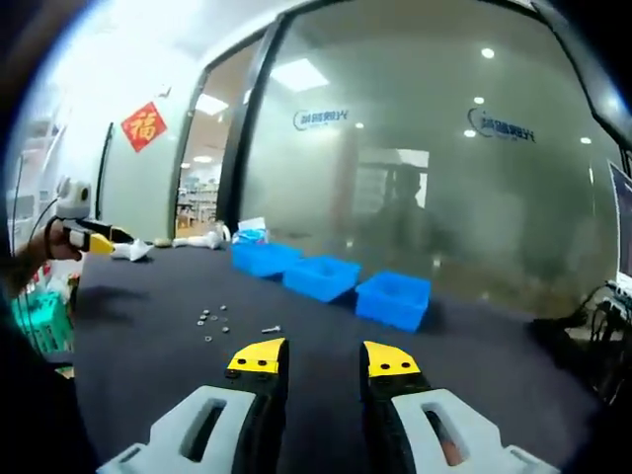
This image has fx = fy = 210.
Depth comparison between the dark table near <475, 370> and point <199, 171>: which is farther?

point <199, 171>

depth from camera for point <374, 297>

32.3cm

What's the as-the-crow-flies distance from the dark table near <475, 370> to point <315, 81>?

101.7cm

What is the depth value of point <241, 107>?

84.5cm

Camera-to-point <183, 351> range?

17.3cm

